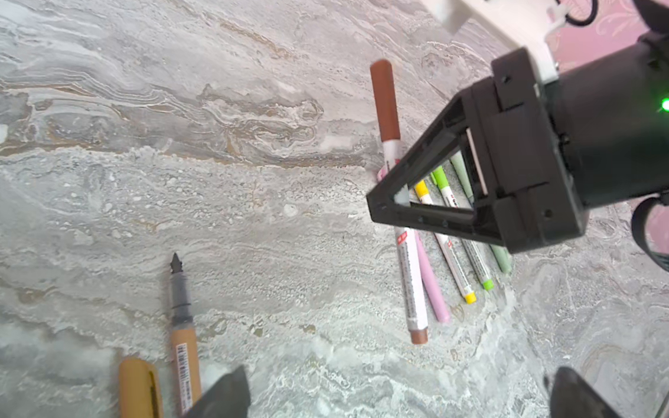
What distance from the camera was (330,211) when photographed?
0.332m

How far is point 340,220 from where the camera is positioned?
333 millimetres

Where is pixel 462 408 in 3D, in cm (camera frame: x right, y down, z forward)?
(10.1, 14.2, 31.2)

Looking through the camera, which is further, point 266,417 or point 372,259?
point 372,259

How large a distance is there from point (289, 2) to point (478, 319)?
13.90 inches

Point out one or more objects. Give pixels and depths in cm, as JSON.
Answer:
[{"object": "table", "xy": [83, 61], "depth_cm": 29.7}, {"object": "green pen", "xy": [476, 257], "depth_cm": 37.5}, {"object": "tan pen", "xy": [183, 355], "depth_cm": 24.3}, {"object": "tan cap", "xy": [139, 409], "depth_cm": 22.6}]

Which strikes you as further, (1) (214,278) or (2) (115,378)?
(1) (214,278)

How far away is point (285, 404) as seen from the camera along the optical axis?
0.867 ft

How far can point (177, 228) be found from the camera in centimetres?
27.9

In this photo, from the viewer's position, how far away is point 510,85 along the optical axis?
13.8cm

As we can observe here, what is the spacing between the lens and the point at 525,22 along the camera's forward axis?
0.171 metres

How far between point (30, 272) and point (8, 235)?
0.073ft

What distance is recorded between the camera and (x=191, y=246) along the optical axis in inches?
10.95

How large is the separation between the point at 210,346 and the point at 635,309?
500 millimetres

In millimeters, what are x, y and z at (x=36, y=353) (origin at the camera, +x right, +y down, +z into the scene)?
(-141, 64, 229)

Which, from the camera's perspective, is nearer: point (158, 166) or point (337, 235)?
point (158, 166)

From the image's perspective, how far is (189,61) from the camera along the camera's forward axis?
0.334 m

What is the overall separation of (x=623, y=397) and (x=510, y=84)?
16.32 inches
